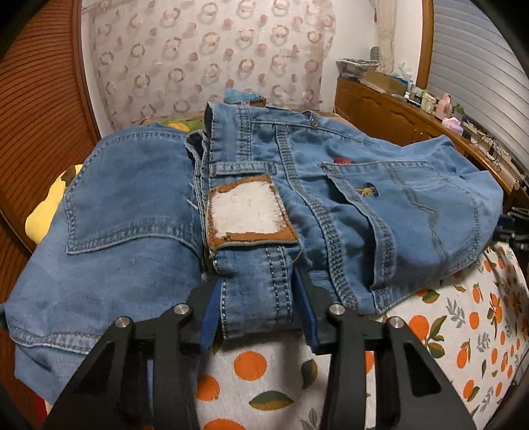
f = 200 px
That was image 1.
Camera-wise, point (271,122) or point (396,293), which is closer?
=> point (396,293)
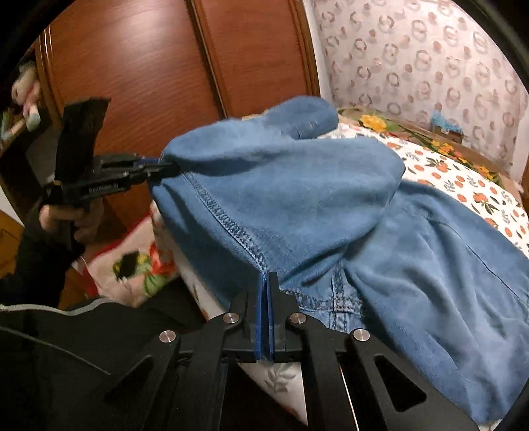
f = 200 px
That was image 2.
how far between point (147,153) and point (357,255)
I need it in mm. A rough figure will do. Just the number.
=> 814
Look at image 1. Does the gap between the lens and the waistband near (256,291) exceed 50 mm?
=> yep
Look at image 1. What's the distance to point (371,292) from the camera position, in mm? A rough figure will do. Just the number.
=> 122
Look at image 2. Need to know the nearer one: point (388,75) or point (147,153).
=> point (147,153)
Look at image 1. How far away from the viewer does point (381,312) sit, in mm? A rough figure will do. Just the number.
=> 117
